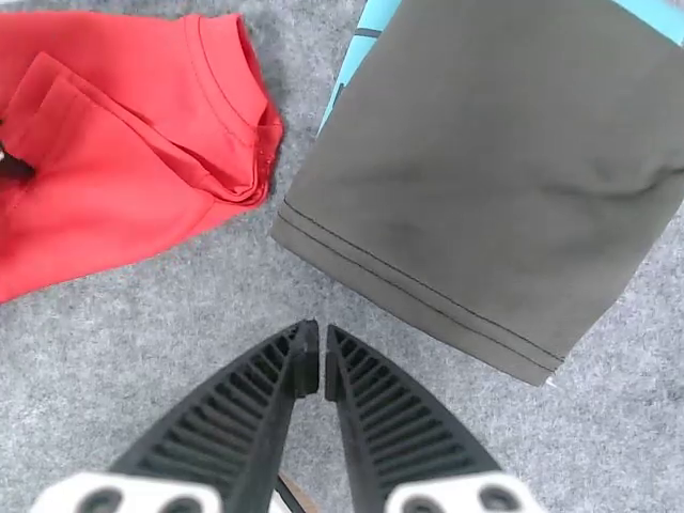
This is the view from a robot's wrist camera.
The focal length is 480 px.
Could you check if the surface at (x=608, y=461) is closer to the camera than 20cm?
nope

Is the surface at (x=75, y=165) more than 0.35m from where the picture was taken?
nope

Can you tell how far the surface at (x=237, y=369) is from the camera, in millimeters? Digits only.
108

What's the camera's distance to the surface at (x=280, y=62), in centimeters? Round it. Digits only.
26

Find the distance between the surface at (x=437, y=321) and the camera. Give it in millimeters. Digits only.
219

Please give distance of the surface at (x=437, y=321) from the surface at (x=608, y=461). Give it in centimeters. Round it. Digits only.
18

